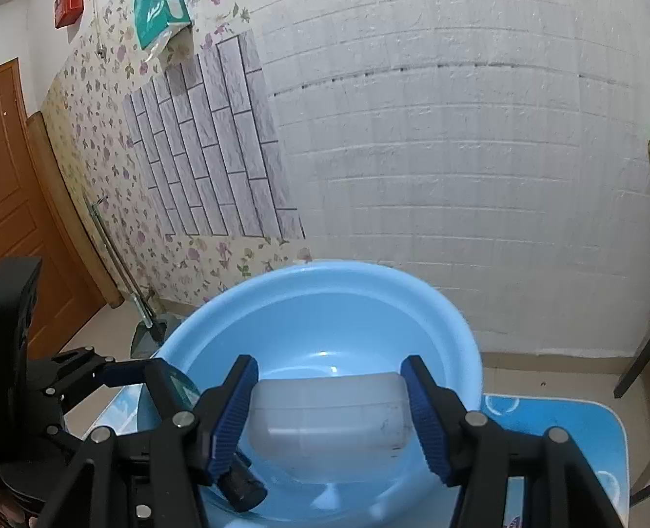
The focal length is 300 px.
ok so the translucent box at (327,415) and the surface at (484,202), which one is further away from the camera in this shot
Use a full sentence. Comparing the surface at (484,202) and the translucent box at (327,415), the more distant object is the surface at (484,202).
Does the surface at (448,413) lie beyond 16 centimeters of the camera? no
How far off is the surface at (439,197) from whoever took this picture? Use a full sentence. The z-distance from the camera to the surface at (439,197) is 62.0 centimeters.
